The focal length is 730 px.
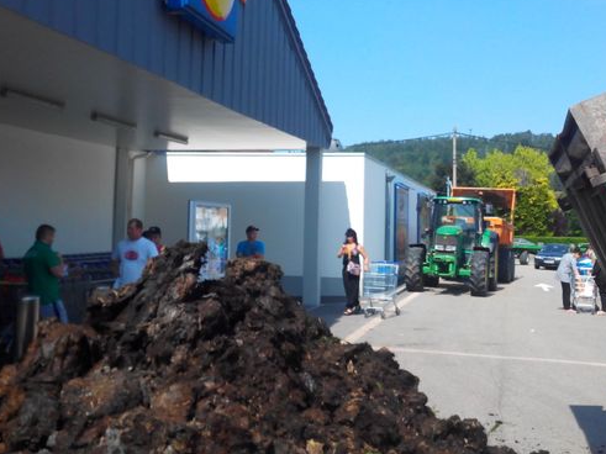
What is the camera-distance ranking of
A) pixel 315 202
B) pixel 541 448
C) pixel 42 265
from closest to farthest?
pixel 541 448 → pixel 42 265 → pixel 315 202

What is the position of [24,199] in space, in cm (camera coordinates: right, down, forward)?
(-489, -49, 1291)

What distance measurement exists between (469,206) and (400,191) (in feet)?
9.05

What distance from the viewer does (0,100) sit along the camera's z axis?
1016cm

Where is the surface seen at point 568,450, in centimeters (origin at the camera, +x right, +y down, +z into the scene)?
(231, 195, 629)

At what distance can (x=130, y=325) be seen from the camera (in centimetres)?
532

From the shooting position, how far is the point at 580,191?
5671 mm

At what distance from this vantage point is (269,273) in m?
6.60

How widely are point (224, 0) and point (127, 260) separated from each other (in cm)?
363

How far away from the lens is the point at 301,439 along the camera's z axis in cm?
473

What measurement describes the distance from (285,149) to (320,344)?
1113 cm

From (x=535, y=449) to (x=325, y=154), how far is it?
42.0ft

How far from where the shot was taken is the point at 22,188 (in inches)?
506

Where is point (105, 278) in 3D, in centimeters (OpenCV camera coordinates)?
(-331, 86, 1231)

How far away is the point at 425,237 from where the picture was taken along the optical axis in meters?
21.9

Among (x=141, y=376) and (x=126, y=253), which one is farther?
(x=126, y=253)

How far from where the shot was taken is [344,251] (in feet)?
49.3

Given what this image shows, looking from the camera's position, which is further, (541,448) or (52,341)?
(541,448)

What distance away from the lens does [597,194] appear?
5.18m

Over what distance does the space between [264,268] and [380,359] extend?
1.32m

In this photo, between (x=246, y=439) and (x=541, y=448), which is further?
(x=541, y=448)

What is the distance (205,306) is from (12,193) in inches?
336

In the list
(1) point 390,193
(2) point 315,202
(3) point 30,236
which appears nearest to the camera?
(3) point 30,236
